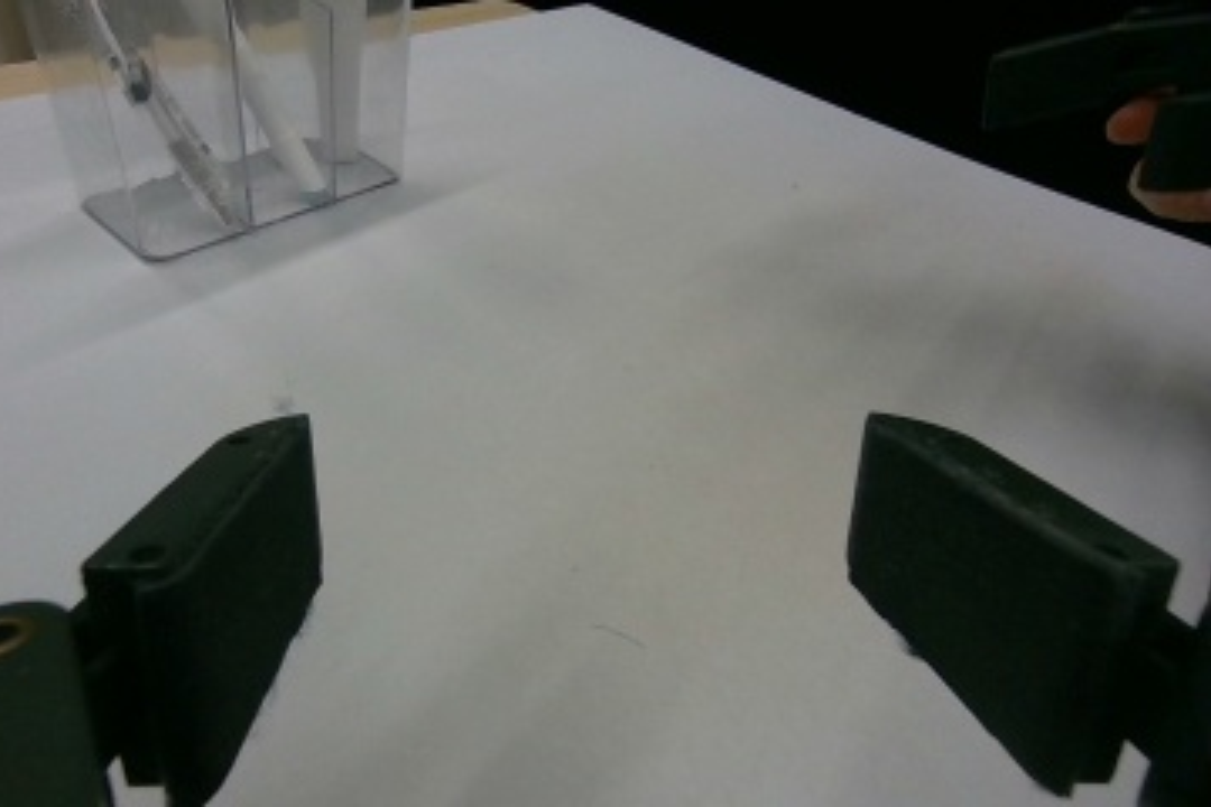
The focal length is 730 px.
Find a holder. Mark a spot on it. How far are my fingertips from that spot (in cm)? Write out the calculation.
Where the fingertips would meet: at (593, 445), depth ≈ 11.2 cm
Holder: at (227, 99), depth ≈ 25.5 cm
Forward = object depth - fingertip depth = 25.5 - 11.2 = 14.3 cm
Right of the fingertips ≈ -11.5 cm
Down from the fingertips ≈ -11.3 cm
Straight-line distance = √(forward² + right² + down²) = √(14.3² + (-11.5)² + (-11.3)²) = 21.6 cm
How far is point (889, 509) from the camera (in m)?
0.09
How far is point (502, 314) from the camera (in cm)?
28.4
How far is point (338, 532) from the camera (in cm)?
20.0
